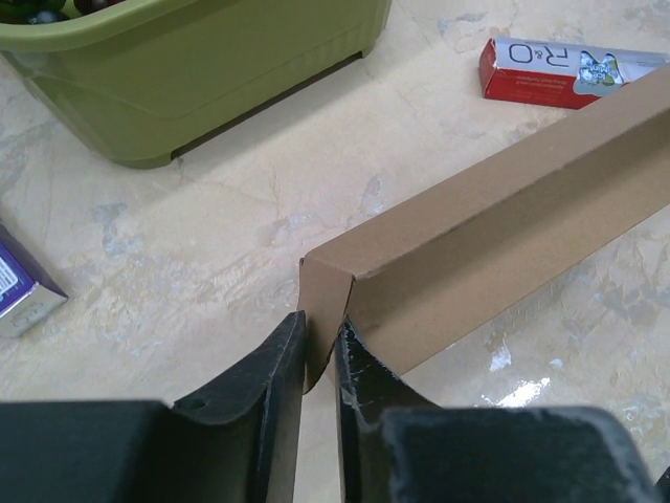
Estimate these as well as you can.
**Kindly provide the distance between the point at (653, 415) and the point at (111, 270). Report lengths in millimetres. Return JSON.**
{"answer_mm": 465}

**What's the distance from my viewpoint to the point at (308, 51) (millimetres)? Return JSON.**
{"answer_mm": 374}

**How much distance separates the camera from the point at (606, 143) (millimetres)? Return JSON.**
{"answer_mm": 176}

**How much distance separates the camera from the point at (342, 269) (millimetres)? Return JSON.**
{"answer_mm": 137}

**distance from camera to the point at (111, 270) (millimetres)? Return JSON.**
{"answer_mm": 346}

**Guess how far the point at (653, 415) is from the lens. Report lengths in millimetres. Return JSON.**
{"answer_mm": 327}

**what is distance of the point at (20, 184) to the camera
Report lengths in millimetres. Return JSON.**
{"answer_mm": 372}

